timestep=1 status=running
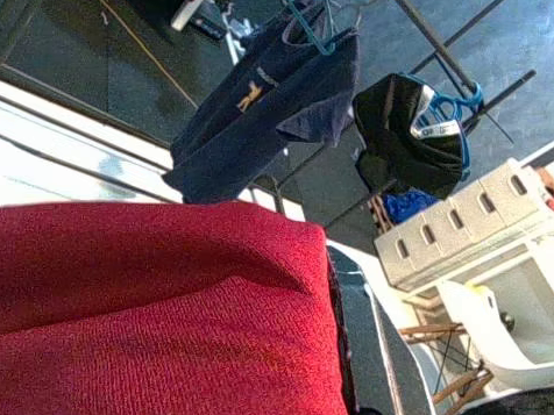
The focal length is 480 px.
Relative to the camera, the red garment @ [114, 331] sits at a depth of 6.7 cm.
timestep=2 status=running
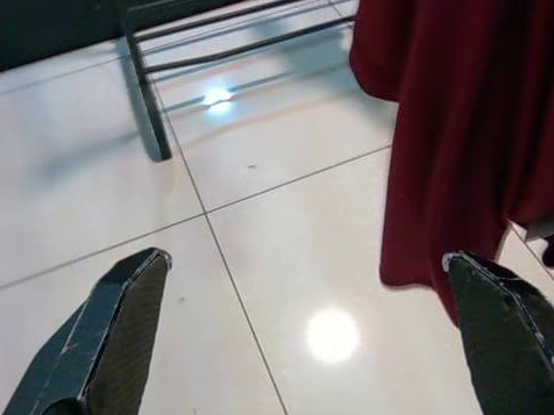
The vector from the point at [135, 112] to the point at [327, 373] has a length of 73.1 cm.
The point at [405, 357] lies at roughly 81.5 cm from the camera.
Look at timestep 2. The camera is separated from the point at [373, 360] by 81.3 cm.
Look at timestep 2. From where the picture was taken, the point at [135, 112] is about 111.3 cm away.
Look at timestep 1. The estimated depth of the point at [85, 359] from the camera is 6.3 cm.
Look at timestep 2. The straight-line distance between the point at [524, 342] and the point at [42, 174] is 109.3 cm.
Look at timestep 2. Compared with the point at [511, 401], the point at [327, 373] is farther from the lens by 72.3 cm.
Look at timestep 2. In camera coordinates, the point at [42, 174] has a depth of 101.8 cm.
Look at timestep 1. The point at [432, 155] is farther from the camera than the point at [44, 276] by 111.8 cm.
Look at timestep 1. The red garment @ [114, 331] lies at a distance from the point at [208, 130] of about 104.9 cm.
